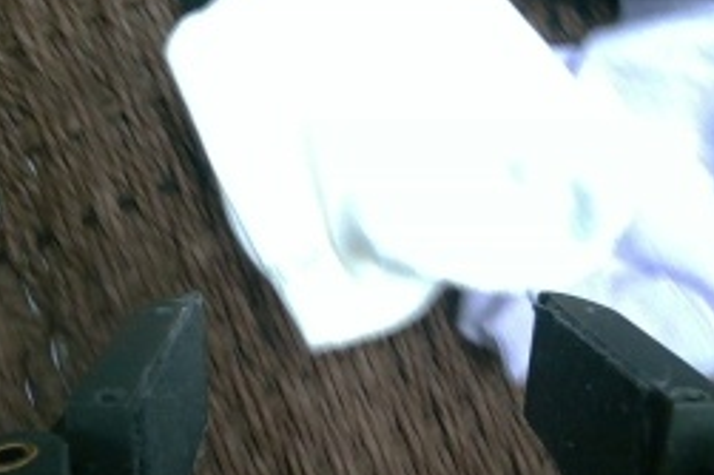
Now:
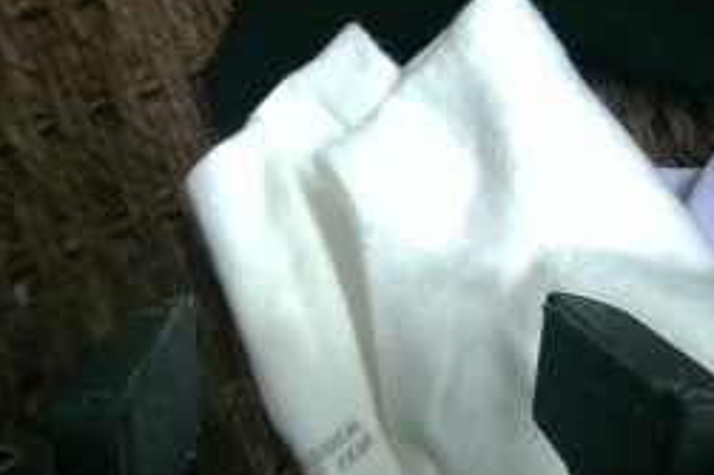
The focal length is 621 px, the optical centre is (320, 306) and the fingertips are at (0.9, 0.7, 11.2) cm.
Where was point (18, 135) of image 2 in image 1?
[27, 36]
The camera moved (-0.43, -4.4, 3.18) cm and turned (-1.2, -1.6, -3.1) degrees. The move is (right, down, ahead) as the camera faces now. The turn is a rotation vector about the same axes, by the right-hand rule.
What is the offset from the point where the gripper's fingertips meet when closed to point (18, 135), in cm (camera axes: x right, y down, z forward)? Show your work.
In image 1: (27, 36)
Lens distortion: small
Without the rotation = (27, 36) rotated by (1.2, 1.6, 3.1) degrees = (60, 9)
Parallax in y = 9 - 135 = -126 px
Pixels from centre = 9 - 306 = -297 px
Depth = (focal length * move down - pixels from centre * move ahead) / parallax = (621 * (-4.4) - (-297) * 3.18) / (-126) = (-2732.4 - (-944.46)) / (-126) = -1787.94 / (-126) = 14.2 cm
Right of the camera = (x - centre x) * depth / focal length = (18 - 320) * 14.2 / 621 = -6.9 cm
Down from the camera = (y - centre y) * depth / focal length = (135 - 306) * 14.2 / 621 = -3.9 cm
Offset = (right, down, depth) - fingertips = (-6.9, -3.9, 14.2) - (0.9, 0.7, 11.2) = (-7.8, -4.6, 3.0) cm
Between the fingers? no
